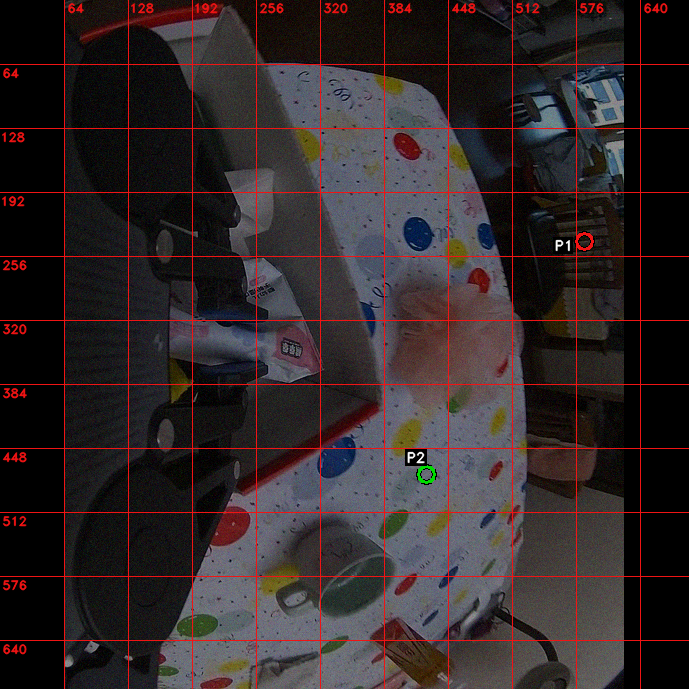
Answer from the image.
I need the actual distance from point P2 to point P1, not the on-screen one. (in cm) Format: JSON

{"result_cm": 149.4}

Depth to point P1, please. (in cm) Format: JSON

{"result_cm": 115.8}

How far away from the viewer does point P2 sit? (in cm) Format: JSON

{"result_cm": 35.8}

